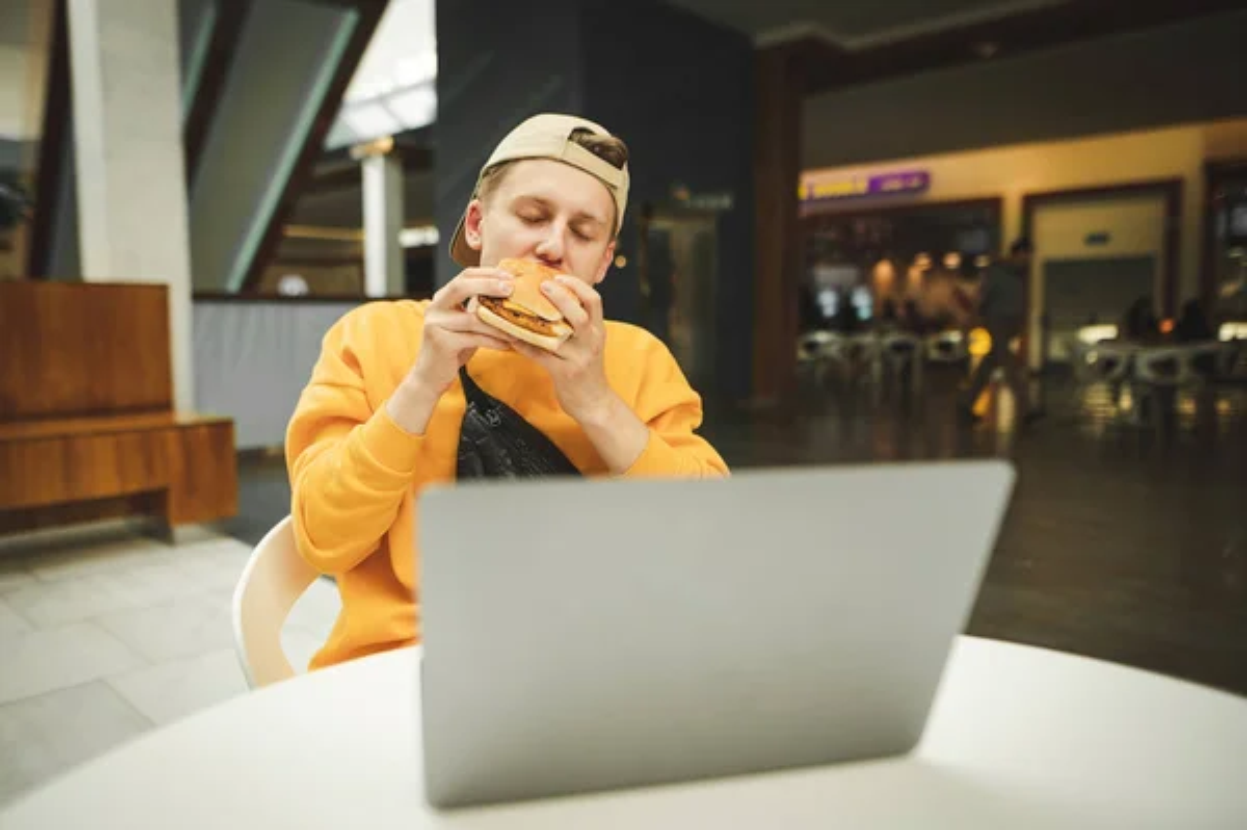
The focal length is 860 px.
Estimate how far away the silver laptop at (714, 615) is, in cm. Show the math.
Opposite edges: (418, 626), (976, 600)
Physical size ≈ 31.9 cm
Size in the image = √((976 − 418)² + (626 − 600)²) = 559 px
Depth = focal length × physical size ÷ size in the image = 860 × 31.9 ÷ 559 = 49.1 cm
